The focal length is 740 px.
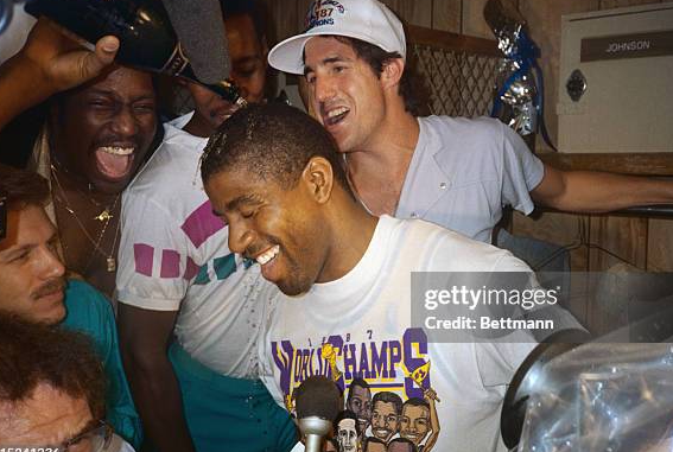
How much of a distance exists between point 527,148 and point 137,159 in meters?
0.62

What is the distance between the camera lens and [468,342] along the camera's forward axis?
1.11 m

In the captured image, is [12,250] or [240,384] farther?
[240,384]

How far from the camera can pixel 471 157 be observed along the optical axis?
120 cm

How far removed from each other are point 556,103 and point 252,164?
1.73ft

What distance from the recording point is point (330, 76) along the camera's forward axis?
3.76ft

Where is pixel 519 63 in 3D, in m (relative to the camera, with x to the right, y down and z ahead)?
(0.30, -0.27, 1.22)

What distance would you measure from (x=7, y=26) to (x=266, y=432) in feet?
2.31

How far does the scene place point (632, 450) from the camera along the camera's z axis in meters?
0.76

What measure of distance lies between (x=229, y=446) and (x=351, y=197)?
45 cm

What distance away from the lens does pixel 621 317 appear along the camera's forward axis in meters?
1.17

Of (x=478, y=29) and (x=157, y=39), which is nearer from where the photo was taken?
(x=157, y=39)

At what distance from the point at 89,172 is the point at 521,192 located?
67 centimetres

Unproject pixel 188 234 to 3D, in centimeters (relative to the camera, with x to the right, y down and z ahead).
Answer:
(-22, 1, 111)

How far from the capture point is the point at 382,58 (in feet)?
3.81

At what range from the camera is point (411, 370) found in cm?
109

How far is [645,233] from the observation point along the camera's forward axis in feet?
3.92

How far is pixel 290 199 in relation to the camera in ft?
3.46

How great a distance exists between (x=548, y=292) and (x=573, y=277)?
75mm

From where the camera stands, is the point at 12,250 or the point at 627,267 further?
the point at 627,267

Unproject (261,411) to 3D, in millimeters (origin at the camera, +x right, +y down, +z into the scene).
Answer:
(-120, 298, 1188)
